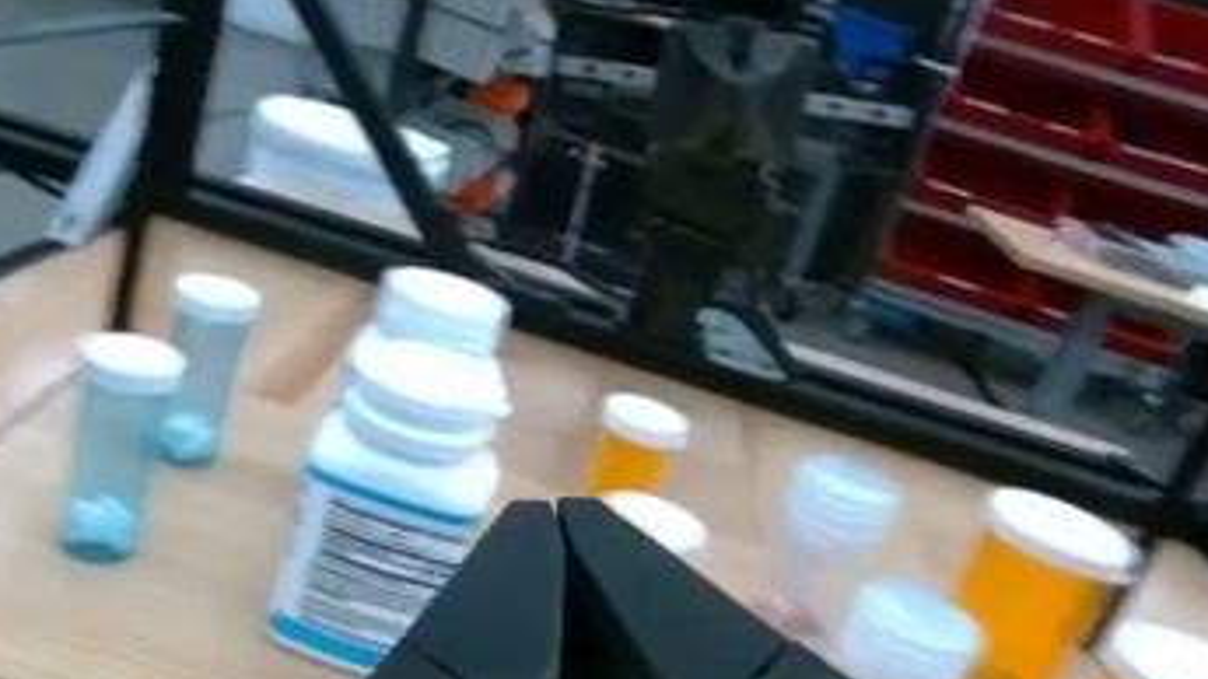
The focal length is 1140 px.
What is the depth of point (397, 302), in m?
0.35
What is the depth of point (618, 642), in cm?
7.9
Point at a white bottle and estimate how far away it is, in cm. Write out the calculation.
Position in the image: (400, 477)
Endpoints: (338, 663), (443, 351)
Apparent size = √((443 − 338)² + (663 − 351)²) = 329 px
Actual size ≈ 8.7 cm
Distance = focal length × actual size ÷ apparent size = 1140 × 8.7 ÷ 329 = 30.1 cm
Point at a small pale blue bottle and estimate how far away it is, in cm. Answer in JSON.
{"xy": [134, 365], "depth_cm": 30.4}
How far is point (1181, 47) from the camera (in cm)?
377.1
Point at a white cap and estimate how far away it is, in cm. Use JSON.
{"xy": [1052, 530], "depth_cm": 35.8}
